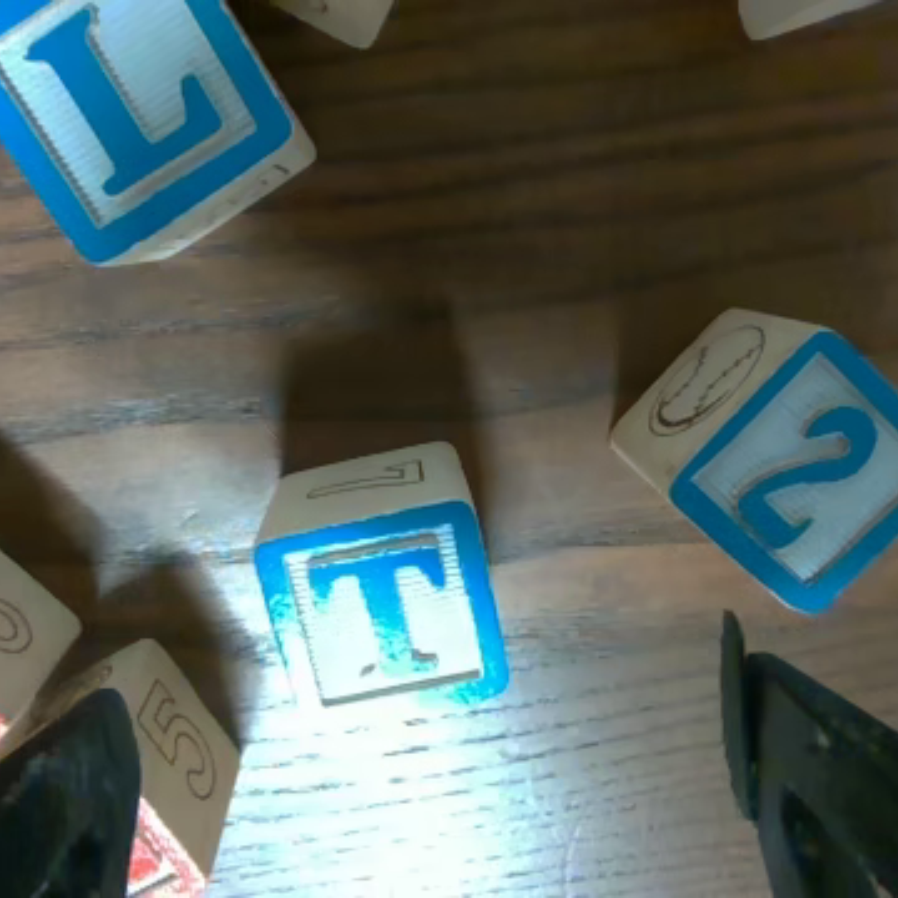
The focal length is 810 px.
Query: What forward distance along the approach axis separates the fingertips from the pale block at (772, 435)? Answer in a sentence.
Result: To be level with the pale block at (772, 435), the gripper must still advance 2.5 cm.
Query: What's the hand-relative offset to the blue-marked block at (128, 101)? Answer in a sentence.
Result: The TCP reaches the blue-marked block at (128, 101) after a tool-frame translation of 3.3 cm to the left, 6.9 cm up and 2.9 cm forward.
Query: Where does the pale block at (772, 435) sit, left or right, with respect to the gripper? Answer in a sentence.
Result: Horizontally, the pale block at (772, 435) is offset from the gripper to the right.
Query: Need the vertical delta between the gripper's pointing axis and the pale block at (772, 435) in end-effector coordinates. Answer in a sentence.
Result: In the gripper's own frame, the pale block at (772, 435)'s up/down displacement from the approach line is 2.9 cm up.
